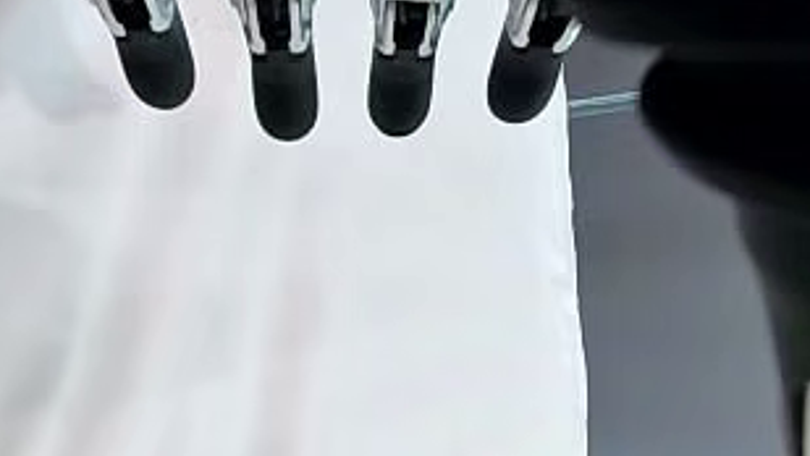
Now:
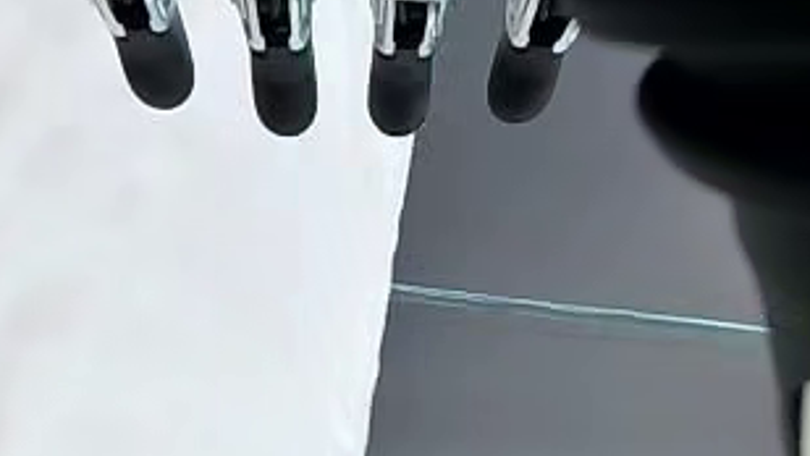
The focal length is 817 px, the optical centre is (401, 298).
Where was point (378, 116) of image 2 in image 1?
on the gripper
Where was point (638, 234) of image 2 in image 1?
out of view
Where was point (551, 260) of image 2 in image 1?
hidden
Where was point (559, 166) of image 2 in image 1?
out of view
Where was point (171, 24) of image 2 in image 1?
on the gripper
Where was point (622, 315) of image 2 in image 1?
out of view
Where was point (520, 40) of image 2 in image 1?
on the gripper
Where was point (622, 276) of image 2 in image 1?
out of view
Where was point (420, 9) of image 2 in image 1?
on the gripper
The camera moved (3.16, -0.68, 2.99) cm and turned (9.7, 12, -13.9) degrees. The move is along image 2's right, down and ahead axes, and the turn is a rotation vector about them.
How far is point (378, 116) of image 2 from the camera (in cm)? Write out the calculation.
Match in image 1: it moves with the camera, so can't triangulate
Depth ≈ 18.1 cm
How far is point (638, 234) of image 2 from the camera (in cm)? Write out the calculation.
Match in image 1: out of view, so can't triangulate
Depth ≈ 112.0 cm
